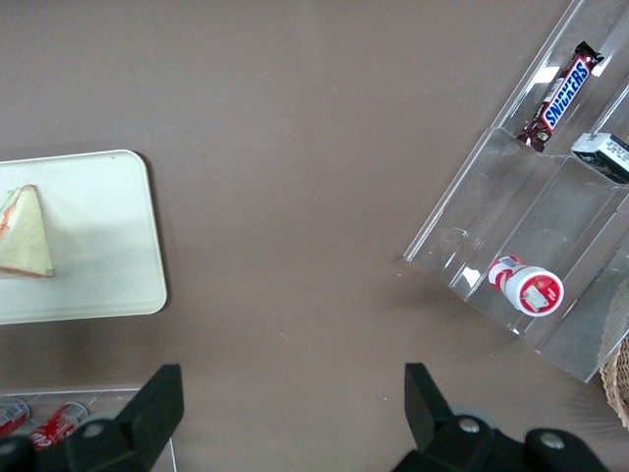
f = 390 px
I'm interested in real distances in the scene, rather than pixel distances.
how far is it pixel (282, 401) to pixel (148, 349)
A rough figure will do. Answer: 238 mm
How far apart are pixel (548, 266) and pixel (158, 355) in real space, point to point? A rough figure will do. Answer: 628 mm
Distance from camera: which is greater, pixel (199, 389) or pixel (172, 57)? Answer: pixel (199, 389)
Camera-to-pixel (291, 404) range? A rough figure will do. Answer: 649 mm
